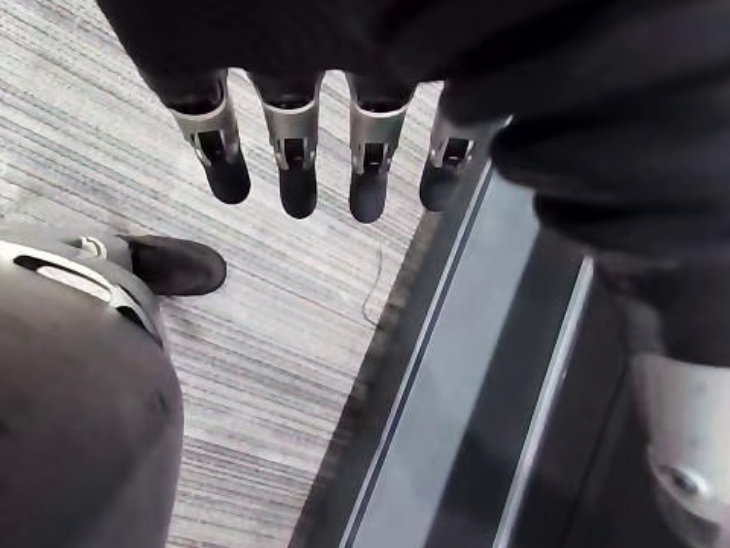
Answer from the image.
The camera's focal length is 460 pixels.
Q1. Which is farther out, the floor near (50,125) or the surface at (606,264)?
1) the floor near (50,125)
2) the surface at (606,264)
A1. 1) the floor near (50,125)

Q2. The surface at (230,474) or the surface at (180,9): which one is farther away from the camera?
1) the surface at (180,9)
2) the surface at (230,474)
A2. 2) the surface at (230,474)

Q3. Distance, the surface at (49,0) to the floor near (50,125)?
1) 0.198 m
2) 0.126 m
A3. 2) 0.126 m

Q4. How far would I have to move to get from the surface at (180,9) to the surface at (12,533) in a straight line?
1) 0.190 m
2) 0.389 m
3) 0.092 m
4) 0.045 m
A4. 3) 0.092 m

Q5. Report the point-to-point distance between the surface at (499,302) and the surface at (606,264).
1) 0.254 m
2) 0.516 m
A5. 2) 0.516 m

